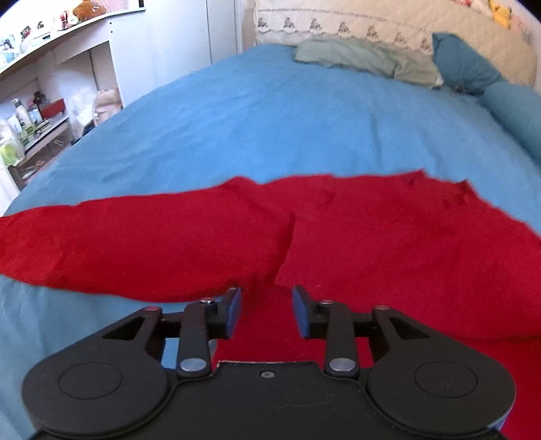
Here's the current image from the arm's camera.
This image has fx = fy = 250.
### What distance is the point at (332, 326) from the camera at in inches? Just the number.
3.3

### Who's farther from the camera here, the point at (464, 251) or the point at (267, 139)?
point at (267, 139)

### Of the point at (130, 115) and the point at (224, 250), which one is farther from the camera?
point at (130, 115)

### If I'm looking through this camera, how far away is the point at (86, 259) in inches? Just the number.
8.1

